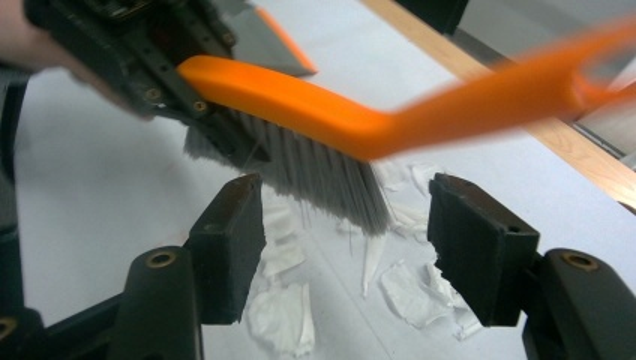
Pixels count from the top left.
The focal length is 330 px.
Is it more than 20cm from the camera to the surface at (605,216)?
yes

depth check: the surface at (633,159) vs the surface at (408,180), which is farther
Reply in plain English.
It's the surface at (633,159).

Range to the surface at (542,227) (centimetres)? Reply in plain English.
It's roughly 30.3cm from the lens.

what depth is the surface at (368,279) at
Use centimetres. Reply in plain English.
Roughly 25.6cm.

Looking at this photo, what's the depth of the surface at (629,132) (centimetres)? Reply in plain English.
Around 151.4cm.

